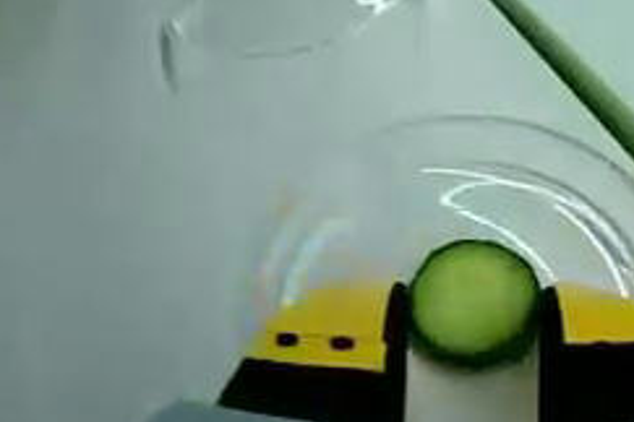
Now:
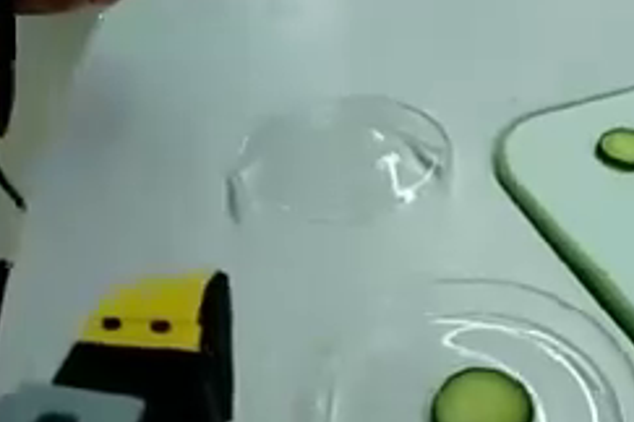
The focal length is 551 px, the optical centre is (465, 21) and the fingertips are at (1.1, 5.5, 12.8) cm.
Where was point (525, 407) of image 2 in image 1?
[532, 295]
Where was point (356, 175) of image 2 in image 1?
out of view
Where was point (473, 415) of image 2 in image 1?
[465, 311]
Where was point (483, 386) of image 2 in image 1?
[477, 268]
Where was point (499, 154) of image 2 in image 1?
out of view
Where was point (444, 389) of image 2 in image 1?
[426, 271]
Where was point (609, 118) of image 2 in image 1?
out of view
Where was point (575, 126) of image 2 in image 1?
out of view
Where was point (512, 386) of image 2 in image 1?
[514, 265]
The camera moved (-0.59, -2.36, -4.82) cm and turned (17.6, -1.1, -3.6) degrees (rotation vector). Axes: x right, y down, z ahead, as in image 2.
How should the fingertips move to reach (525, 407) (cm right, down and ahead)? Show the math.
In image 1: (532, 295)
Lens distortion: too large to triangulate
Estimated depth ≈ 14.3 cm
Right of the camera ≈ 1.9 cm
Down from the camera ≈ 12.3 cm
Offset = (right, down, depth) − fingertips = (1.9, 12.3, 14.3) − (1.1, 5.5, 12.8) = (0.8, 6.8, 1.5) cm
Between the fingers? no
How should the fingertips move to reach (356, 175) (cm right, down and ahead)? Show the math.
In image 1: out of view, so can't triangulate
Estimated depth ≈ 26.6 cm
Right of the camera ≈ -5.5 cm
Down from the camera ≈ 7.8 cm
Offset = (right, down, depth) − fingertips = (-5.5, 7.8, 26.6) − (1.1, 5.5, 12.8) = (-6.6, 2.3, 13.8) cm
Between the fingers? no
